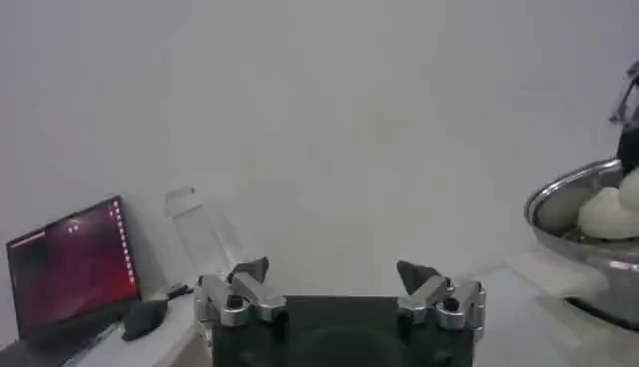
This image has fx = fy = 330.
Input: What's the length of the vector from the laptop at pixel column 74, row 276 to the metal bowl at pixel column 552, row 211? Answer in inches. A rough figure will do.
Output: From the laptop at pixel column 74, row 276 to the metal bowl at pixel column 552, row 211 it is 39 inches.
